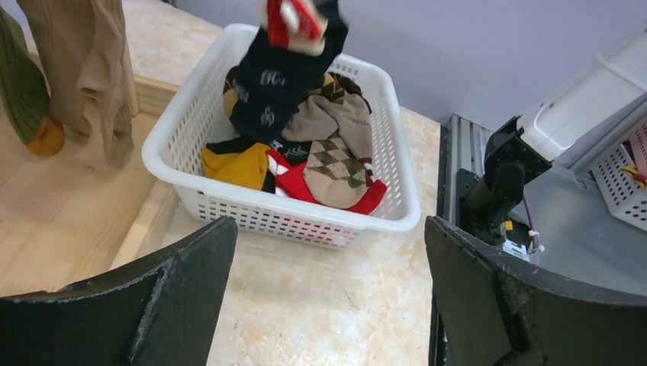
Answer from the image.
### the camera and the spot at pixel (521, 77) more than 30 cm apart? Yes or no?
yes

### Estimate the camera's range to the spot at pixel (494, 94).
around 0.709 m

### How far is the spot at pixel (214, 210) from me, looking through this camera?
around 0.327 m

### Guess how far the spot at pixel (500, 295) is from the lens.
around 0.082 m

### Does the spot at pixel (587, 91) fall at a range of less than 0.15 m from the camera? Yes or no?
no

